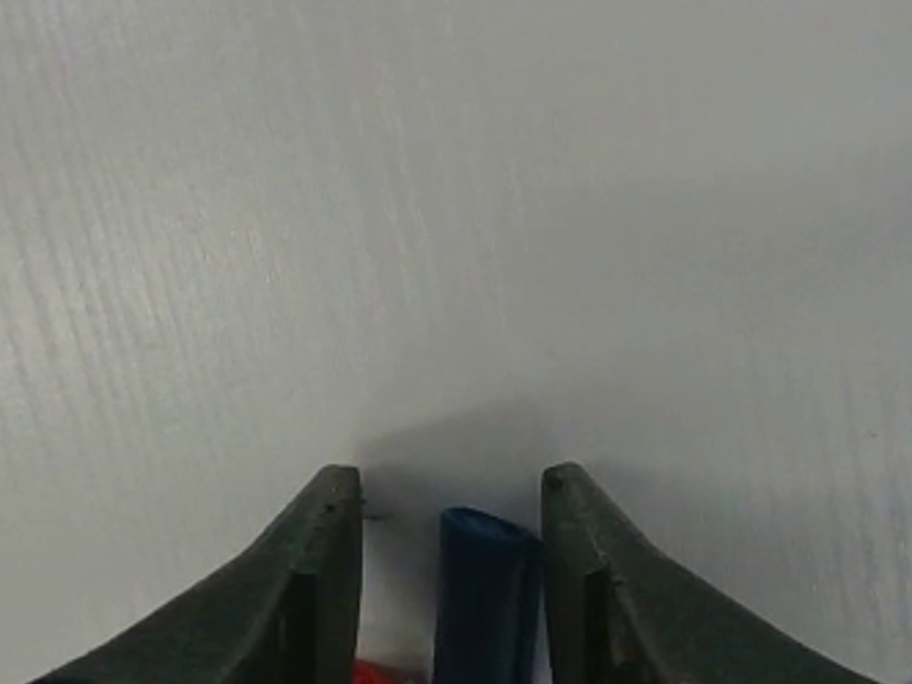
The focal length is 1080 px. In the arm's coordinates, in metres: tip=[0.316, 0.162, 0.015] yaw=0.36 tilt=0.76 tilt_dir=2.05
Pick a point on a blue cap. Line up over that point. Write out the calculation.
Blue cap: pixel (490, 580)
Where the gripper would land: (450, 486)
Offset right in the image ≈ 0.007 m
Offset up in the image ≈ -0.011 m
Image right, in the arm's axes = (cos(yaw), sin(yaw)) = (cos(0.36), sin(0.36)) = (0.936, 0.352)
Image up, in the arm's axes = (-sin(yaw), cos(yaw)) = (-0.352, 0.936)
Move = offset right * image right + offset up * image up = 0.007 * (0.936, 0.352) + (-0.011) * (-0.352, 0.936) = (0.010, -0.008) m
Target = tip + move = (0.316, 0.162) + (0.010, -0.008) = (0.326, 0.154) m
Length of the move = sqrt(0.010^2 + (-0.008)^2) = 0.013 m
Lined up before moving (within 0.02 m)? 0.013 < 0.02, so yes
